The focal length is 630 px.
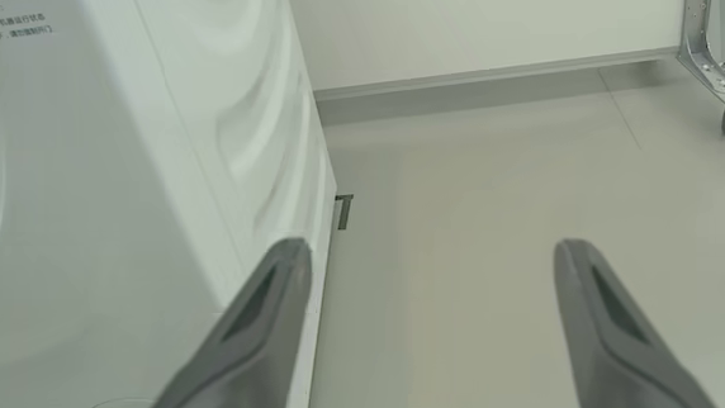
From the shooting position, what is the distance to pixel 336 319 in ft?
2.290

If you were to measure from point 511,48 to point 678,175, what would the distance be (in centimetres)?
31.2

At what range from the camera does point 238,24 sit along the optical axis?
1.831ft

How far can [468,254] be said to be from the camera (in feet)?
2.470

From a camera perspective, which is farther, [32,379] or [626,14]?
[626,14]

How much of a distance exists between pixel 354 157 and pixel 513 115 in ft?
0.891

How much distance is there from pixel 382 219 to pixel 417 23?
1.006 feet

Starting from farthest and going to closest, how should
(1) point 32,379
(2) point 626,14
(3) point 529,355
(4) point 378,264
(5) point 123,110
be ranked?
(2) point 626,14
(4) point 378,264
(3) point 529,355
(1) point 32,379
(5) point 123,110

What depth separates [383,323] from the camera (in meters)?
0.681

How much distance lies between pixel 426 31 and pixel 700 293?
1.762 feet

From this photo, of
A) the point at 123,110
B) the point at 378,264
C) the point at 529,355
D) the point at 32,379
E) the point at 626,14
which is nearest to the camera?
the point at 123,110

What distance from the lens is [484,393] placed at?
575 mm

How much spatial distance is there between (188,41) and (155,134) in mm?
104

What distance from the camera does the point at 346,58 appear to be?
38.10 inches

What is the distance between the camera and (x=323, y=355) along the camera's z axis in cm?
65.7

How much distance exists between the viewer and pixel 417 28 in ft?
3.078

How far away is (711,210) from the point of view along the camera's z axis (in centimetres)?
73.4

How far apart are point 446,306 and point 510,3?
483 mm

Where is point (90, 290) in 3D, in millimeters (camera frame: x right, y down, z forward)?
(-177, 57, 413)

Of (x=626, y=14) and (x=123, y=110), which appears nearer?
(x=123, y=110)

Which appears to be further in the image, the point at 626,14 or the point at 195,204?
the point at 626,14

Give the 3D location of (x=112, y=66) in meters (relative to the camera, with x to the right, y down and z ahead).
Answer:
(-0.127, -0.070, 0.332)

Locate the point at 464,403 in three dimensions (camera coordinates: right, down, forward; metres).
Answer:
(0.096, 0.189, 0.572)
